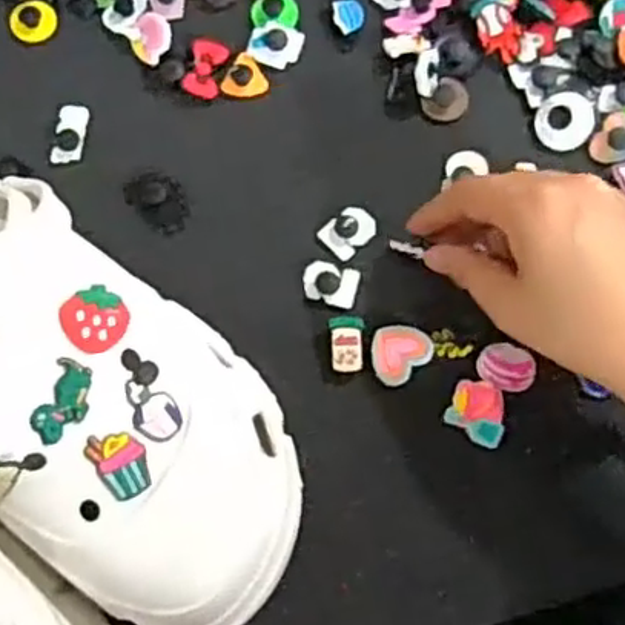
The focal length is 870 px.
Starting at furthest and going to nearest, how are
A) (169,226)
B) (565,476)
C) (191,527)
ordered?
(169,226) > (565,476) > (191,527)

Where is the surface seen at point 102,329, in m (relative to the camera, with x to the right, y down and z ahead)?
(-0.080, 0.006, 0.332)

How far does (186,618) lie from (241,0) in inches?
12.33

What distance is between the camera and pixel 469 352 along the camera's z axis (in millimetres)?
406

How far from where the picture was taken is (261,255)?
0.429 metres

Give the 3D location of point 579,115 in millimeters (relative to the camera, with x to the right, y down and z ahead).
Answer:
(132, -97, 439)

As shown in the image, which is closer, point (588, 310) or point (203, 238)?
point (588, 310)

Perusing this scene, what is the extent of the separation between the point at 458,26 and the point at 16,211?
0.251m

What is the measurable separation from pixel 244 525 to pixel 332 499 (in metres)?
0.075

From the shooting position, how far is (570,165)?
1.438 ft

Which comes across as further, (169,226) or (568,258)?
(169,226)

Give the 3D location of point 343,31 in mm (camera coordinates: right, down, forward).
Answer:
(16, -146, 458)

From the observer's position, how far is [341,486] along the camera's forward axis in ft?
1.309

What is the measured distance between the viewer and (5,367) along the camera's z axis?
1.038 feet

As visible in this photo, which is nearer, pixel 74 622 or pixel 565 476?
pixel 74 622

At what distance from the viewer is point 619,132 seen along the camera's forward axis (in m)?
0.439

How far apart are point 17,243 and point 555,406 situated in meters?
0.240

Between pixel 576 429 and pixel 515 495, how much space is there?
0.131ft

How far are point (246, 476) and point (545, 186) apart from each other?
16.4 centimetres

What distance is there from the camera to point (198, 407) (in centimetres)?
34.3

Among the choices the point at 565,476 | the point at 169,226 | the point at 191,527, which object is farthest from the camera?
the point at 169,226

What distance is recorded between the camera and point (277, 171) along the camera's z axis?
44.4 cm

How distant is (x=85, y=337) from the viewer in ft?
1.082
